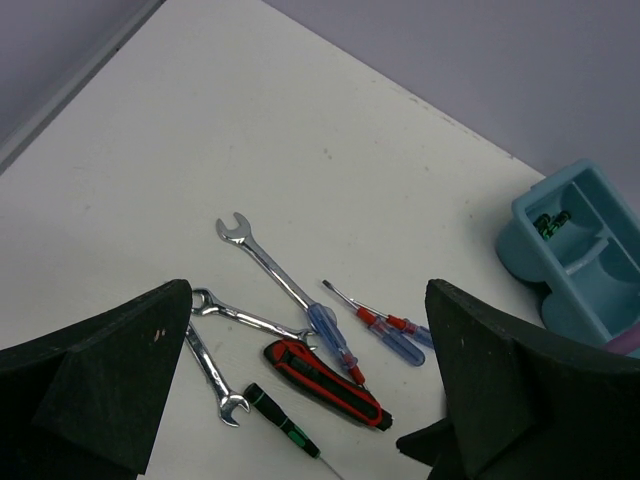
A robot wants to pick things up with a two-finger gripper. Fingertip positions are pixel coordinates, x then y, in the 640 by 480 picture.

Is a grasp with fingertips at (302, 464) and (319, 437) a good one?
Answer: No

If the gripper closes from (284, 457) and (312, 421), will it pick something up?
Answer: Yes

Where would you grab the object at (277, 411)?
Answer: [[269, 438], [293, 406]]

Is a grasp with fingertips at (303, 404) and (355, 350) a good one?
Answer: Yes

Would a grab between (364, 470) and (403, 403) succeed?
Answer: No

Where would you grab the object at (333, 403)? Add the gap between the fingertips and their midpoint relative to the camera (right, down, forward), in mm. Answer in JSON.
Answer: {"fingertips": [[310, 410], [358, 352]], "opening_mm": 87, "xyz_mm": [14, 146, 425]}

